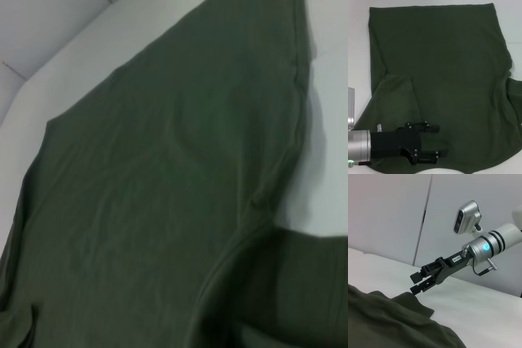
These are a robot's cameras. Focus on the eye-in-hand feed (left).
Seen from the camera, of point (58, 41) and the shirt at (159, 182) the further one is point (58, 41).
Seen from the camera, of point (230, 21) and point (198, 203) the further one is point (230, 21).
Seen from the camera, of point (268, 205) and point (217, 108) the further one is point (217, 108).
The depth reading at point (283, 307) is 25.9 cm.
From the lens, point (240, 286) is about 27.8 cm away.
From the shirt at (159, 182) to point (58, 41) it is 83.0 cm.
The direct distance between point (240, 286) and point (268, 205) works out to 6.2 cm.
